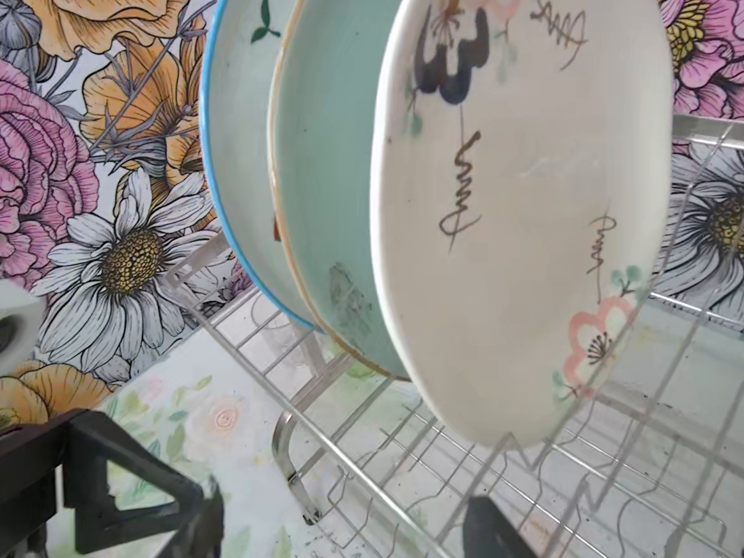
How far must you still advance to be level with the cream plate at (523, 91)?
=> 4.6 inches
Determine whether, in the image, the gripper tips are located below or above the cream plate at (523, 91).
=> Below
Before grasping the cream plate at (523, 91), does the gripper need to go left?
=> Nope
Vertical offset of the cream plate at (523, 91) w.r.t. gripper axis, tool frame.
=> 2.8 inches up
